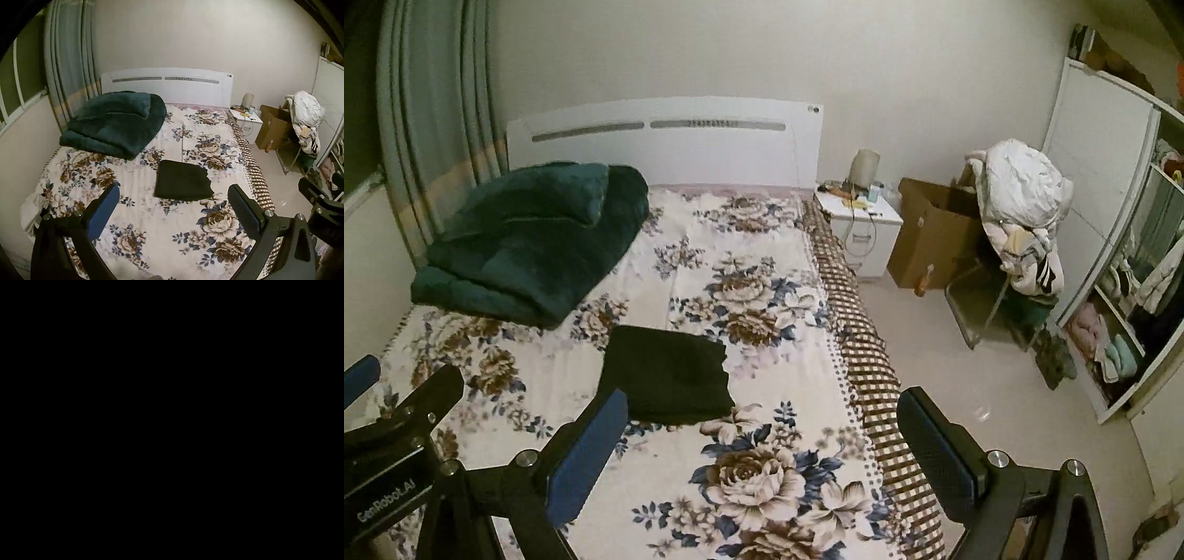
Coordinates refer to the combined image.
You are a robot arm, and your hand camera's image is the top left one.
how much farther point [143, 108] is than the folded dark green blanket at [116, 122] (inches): 7.1
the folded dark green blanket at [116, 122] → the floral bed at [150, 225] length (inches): 29.4
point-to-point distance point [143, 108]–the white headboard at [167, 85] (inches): 25.1
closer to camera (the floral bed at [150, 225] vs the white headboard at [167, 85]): floral bed
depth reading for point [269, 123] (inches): 56.6
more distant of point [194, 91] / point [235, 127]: point [194, 91]
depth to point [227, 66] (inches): 53.1
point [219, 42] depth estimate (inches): 45.6
